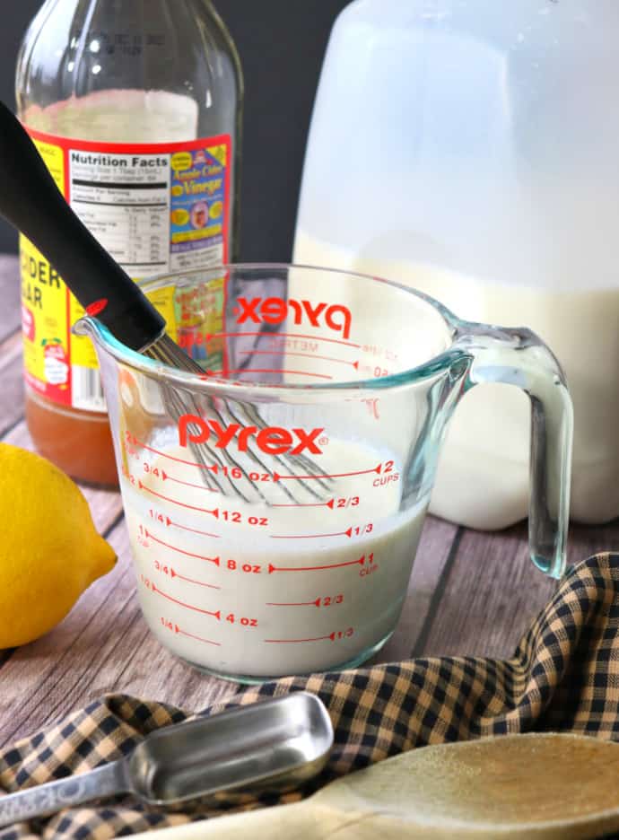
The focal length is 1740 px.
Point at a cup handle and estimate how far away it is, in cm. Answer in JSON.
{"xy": [545, 426], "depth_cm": 58.6}
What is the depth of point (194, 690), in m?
0.581
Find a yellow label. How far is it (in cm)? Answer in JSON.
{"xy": [130, 240], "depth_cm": 65.9}
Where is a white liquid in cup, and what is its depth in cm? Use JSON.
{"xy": [273, 564], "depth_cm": 55.2}
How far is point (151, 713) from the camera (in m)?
0.544
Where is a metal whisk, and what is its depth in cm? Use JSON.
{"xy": [224, 419], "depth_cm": 54.0}
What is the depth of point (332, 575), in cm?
56.0
